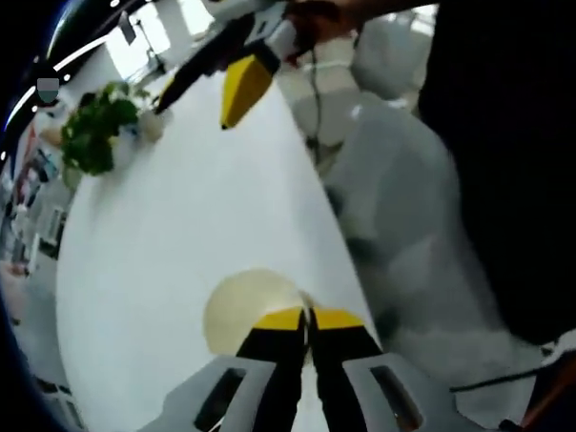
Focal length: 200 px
So how far is point (449,165) from point (337,272), in cm? Roughly is fine. Tell me briefly.
=> The segment joining point (449,165) and point (337,272) has a length of 19 centimetres.
In terms of distance from the camera, does point (222,186) exceed point (370,163)? True or false?
=> true
How much more distant than point (337,272) is point (327,140), in cm? Roughly is fine. Tell me briefly.
=> Point (327,140) is farther from the camera than point (337,272) by 55 centimetres.
